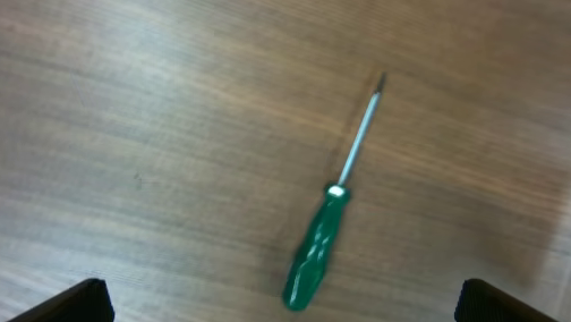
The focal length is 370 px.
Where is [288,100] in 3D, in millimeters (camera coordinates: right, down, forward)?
(2, -33, 201)

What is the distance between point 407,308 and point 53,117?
0.746 ft

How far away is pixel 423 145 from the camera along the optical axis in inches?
8.07

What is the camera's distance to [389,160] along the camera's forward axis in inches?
8.09

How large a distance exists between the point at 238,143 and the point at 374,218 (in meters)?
0.09

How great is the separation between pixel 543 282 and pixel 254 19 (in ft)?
0.74

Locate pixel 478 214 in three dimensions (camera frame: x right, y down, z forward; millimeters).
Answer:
(111, 31, 210)

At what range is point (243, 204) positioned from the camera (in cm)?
20.6

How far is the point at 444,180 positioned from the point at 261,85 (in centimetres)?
11.6

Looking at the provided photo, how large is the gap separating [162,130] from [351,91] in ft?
0.35

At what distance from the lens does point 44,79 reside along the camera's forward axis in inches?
7.75

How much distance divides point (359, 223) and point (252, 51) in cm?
11.2

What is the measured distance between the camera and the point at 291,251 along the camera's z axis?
0.21m

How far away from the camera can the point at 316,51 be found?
7.82 inches

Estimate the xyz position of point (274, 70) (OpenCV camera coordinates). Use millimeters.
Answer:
(-6, -48, 199)

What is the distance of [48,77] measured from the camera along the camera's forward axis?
19.7cm

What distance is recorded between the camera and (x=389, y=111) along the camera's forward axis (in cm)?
20.3

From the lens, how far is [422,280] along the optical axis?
21.3 cm
